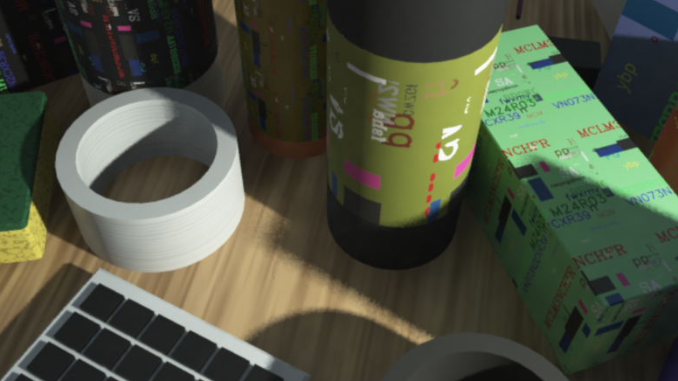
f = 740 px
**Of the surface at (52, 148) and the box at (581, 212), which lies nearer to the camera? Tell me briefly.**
That would be the box at (581, 212).

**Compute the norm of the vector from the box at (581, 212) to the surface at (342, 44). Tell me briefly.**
About 14.2 cm apart.

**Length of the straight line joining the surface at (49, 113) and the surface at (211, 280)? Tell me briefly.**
Around 15.3 cm, point to point.

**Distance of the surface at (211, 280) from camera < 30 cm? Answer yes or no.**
No

